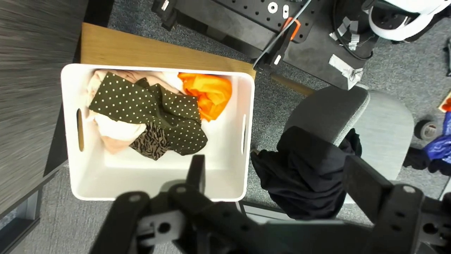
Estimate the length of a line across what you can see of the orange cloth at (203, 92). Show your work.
Real size: about 11.5 cm
Edges: (202, 118), (205, 74)
Size in the image = sqrt((205 - 202)^2 + (118 - 74)^2) = 44 px
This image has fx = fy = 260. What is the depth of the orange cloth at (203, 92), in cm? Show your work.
Distance from the camera = focal length * real size / size in the image = 260 * 11.5 / 44 = 68.0 cm
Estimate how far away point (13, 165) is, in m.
0.857
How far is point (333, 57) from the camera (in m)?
0.555
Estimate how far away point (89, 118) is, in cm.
59.5
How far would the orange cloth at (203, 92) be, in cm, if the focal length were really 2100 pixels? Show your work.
Distance from the camera = focal length * real size / size in the image = 2100 * 11.5 / 44 = 548.9 cm
